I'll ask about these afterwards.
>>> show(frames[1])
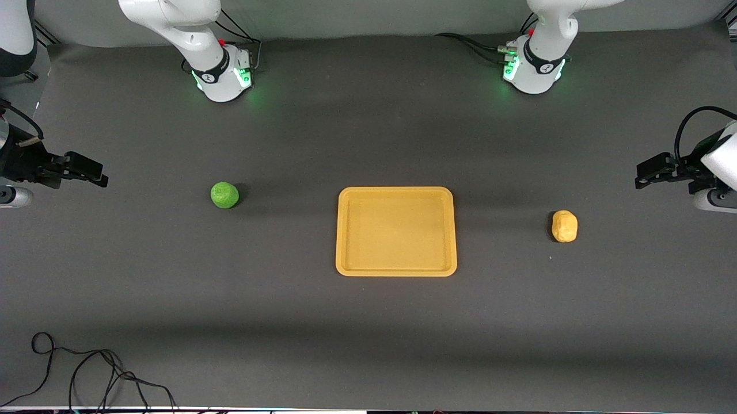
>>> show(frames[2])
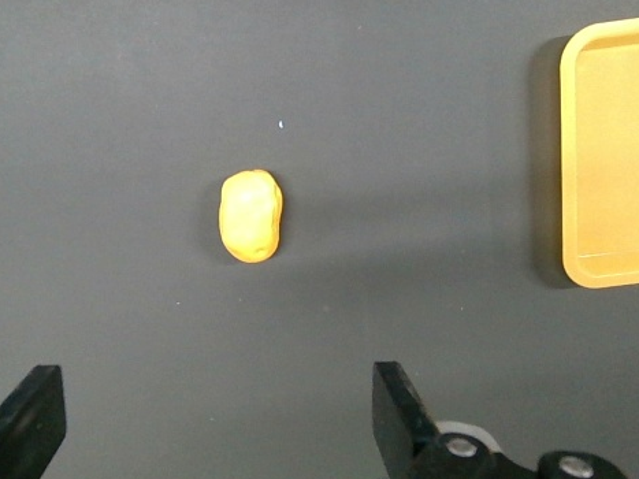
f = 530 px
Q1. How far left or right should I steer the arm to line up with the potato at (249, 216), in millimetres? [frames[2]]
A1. 6 millimetres right

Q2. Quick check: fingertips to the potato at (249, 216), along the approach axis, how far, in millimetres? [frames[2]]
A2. 339 millimetres

